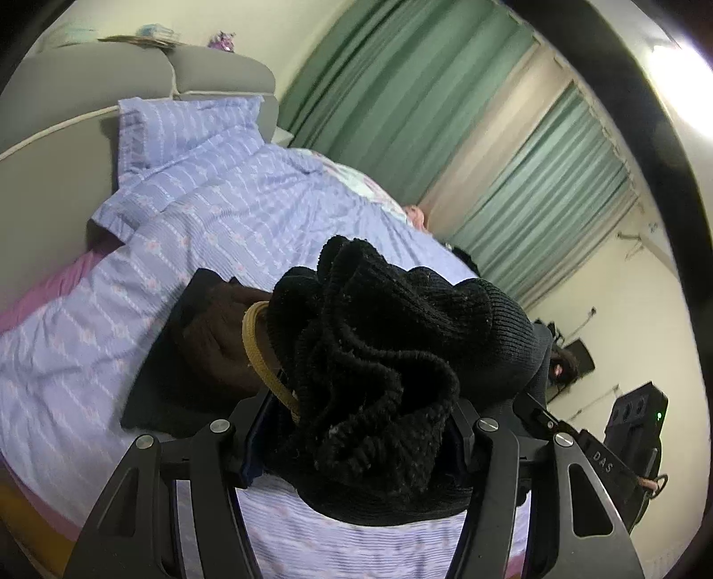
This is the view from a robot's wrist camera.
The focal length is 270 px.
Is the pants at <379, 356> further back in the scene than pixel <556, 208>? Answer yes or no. no
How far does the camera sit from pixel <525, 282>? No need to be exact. 8 ft
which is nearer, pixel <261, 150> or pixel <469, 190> pixel <261, 150>
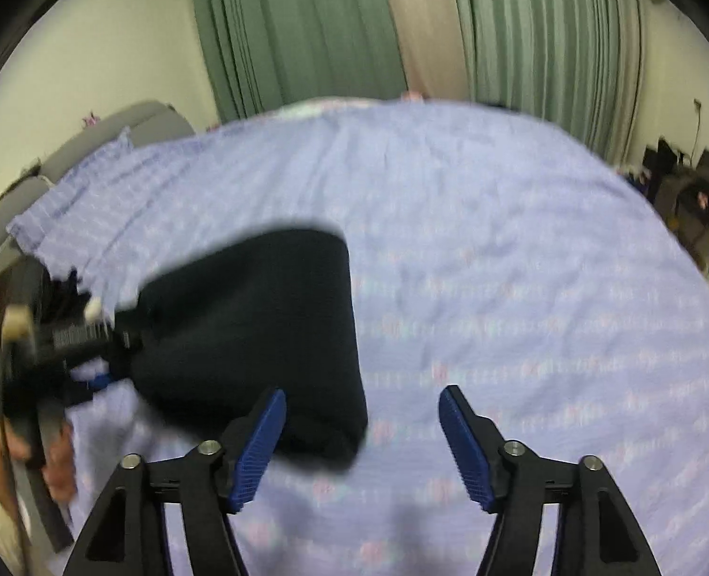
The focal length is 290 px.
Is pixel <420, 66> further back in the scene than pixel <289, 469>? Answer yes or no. yes
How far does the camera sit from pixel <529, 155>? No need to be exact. 2 ft
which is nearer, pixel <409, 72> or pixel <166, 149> pixel <166, 149>
